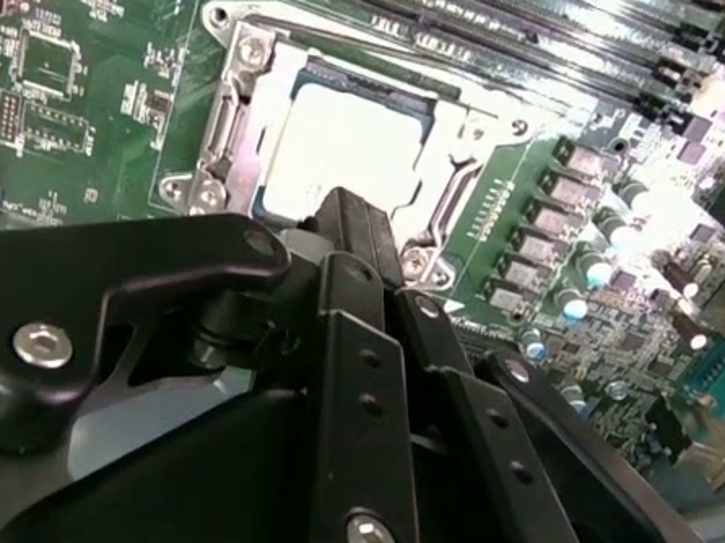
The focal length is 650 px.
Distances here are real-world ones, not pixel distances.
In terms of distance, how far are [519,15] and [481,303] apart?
96 mm

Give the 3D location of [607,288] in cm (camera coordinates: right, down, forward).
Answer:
(8.4, 0.6, 23.1)

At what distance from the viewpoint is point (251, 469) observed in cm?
7.6

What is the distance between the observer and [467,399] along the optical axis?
99 mm

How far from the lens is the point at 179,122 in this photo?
196 millimetres

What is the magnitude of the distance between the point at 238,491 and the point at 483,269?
0.541 feet

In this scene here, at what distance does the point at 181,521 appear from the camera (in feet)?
0.21

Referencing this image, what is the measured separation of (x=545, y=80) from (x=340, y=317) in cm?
12.5

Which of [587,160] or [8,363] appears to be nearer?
[8,363]

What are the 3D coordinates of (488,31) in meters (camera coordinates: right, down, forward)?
(0.035, -0.068, 0.185)

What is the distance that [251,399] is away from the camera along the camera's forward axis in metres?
0.09

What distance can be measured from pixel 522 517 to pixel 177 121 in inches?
6.25

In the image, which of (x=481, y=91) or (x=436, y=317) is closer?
(x=436, y=317)

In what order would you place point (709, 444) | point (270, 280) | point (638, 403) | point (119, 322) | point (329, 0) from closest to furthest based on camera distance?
point (119, 322) → point (270, 280) → point (329, 0) → point (709, 444) → point (638, 403)

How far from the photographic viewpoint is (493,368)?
0.410ft

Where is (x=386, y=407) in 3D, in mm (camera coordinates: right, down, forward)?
(3, 18, 87)

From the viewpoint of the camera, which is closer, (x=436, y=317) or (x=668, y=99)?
(x=436, y=317)

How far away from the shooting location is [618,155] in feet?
0.68

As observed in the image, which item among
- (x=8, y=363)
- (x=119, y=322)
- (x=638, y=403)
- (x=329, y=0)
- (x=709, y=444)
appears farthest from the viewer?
(x=638, y=403)

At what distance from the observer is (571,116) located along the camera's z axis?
20.0cm

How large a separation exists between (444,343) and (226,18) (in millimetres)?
119

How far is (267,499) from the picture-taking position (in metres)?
0.07
